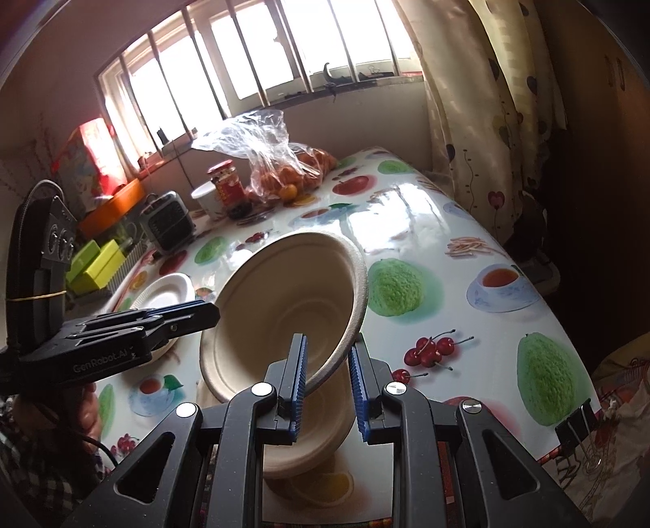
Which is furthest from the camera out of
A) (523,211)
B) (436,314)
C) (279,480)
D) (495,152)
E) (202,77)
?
(202,77)

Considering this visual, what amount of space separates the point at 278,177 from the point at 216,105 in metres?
0.412

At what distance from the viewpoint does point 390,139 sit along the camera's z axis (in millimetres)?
676

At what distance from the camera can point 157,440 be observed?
4.9 centimetres

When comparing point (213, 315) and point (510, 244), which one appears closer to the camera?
point (213, 315)

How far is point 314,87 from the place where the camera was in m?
0.607

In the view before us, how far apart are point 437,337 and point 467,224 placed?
0.187m

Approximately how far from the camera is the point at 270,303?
0.637 feet

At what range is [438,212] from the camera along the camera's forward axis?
1.130 feet

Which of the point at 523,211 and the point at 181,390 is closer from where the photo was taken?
the point at 181,390

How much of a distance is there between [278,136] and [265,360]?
558 mm

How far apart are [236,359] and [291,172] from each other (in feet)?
1.486

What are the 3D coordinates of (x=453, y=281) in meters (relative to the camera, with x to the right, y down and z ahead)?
(0.143, 0.006, 0.250)

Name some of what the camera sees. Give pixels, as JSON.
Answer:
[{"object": "binder clip", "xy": [576, 422]}]

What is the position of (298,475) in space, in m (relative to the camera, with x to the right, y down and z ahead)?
(-0.021, 0.162, 0.154)

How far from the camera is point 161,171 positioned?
0.700 m

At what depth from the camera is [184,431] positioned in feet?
0.178

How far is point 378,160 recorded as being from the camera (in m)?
0.557
